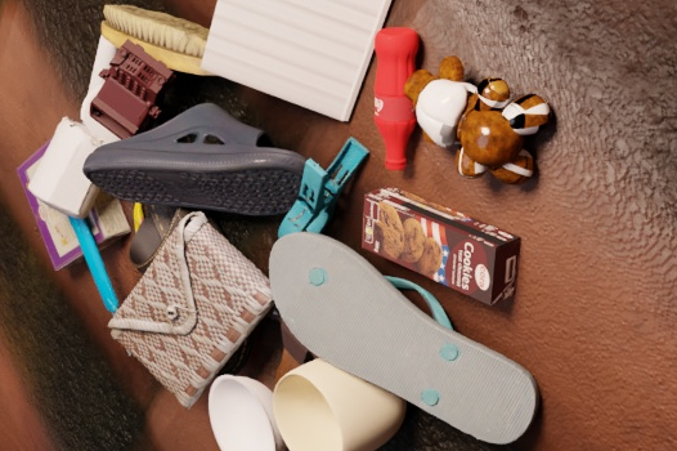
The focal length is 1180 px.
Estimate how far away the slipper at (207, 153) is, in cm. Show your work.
Opposite edges: (87, 156), (301, 181)
Real size across the view ≈ 21.2 cm
Apparent size = √((301 − 87)² + (181 − 156)²) = 215 px
Depth = focal length × real size ÷ apparent size = 1180 × 21.2 ÷ 215 = 116.4 cm
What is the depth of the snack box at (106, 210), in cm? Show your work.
Opposite edges: (46, 141), (102, 244)
Real size across the view ≈ 14.4 cm
Apparent size = √((102 − 46)² + (244 − 141)²) = 117 px
Depth = focal length × real size ÷ apparent size = 1180 × 14.4 ÷ 117 = 145.2 cm
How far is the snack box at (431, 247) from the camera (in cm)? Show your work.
Opposite edges: (364, 213), (517, 276)
Real size across the view ≈ 13.9 cm
Apparent size = √((517 − 364)² + (276 − 213)²) = 165 px
Depth = focal length × real size ÷ apparent size = 1180 × 13.9 ÷ 165 = 99.4 cm
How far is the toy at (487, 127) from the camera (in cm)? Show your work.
Opposite edges: (404, 92), (530, 151)
Real size across the view ≈ 10.8 cm
Apparent size = √((530 − 404)² + (151 − 92)²) = 139 px
Depth = focal length × real size ÷ apparent size = 1180 × 10.8 ÷ 139 = 91.7 cm
